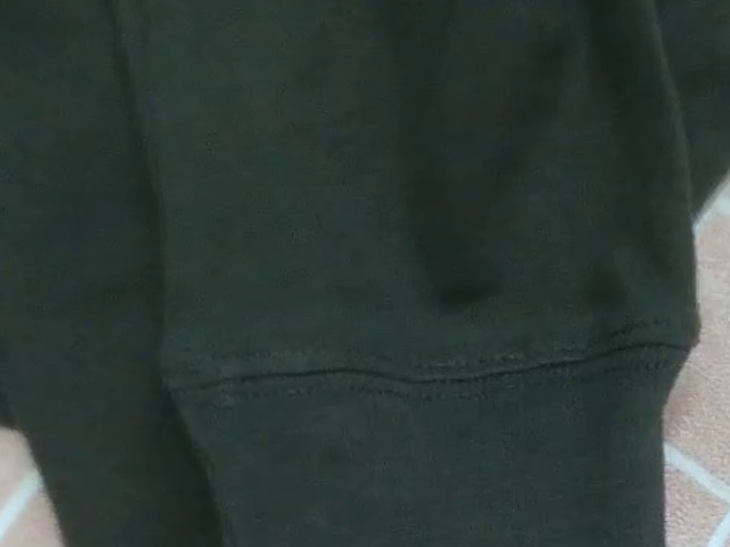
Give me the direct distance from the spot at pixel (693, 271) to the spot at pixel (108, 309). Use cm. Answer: About 11.8 centimetres.
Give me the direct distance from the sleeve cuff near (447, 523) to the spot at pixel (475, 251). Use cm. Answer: About 5.3 centimetres.
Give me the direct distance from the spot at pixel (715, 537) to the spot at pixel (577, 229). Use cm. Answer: About 6.8 centimetres.
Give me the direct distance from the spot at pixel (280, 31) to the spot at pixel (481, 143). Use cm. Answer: About 4.8 centimetres.
